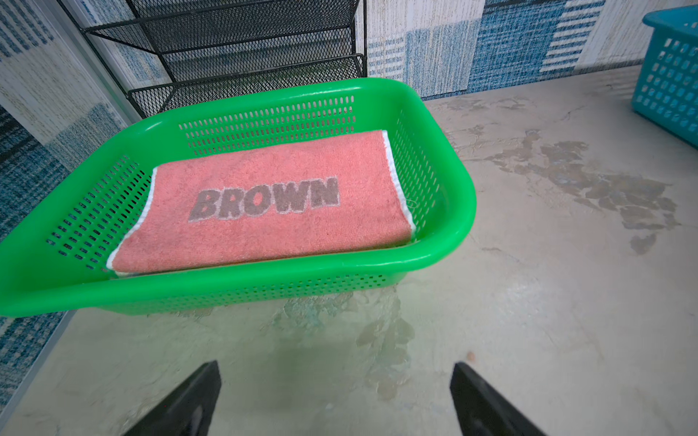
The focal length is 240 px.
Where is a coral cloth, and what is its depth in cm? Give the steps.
Location: (301, 198)
Edge pixels: (140, 216), (400, 186)
Span in pixels = √((400 - 140)² + (216 - 186)²) = 262 px
Physical span ≈ 25.6 cm
Depth = focal length × physical span / span in pixels = 240 × 25.6 / 262 = 23.5 cm
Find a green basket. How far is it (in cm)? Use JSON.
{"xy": [54, 253], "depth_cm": 21.5}
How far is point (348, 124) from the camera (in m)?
0.340
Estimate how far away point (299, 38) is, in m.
0.411
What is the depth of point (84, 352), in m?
0.231
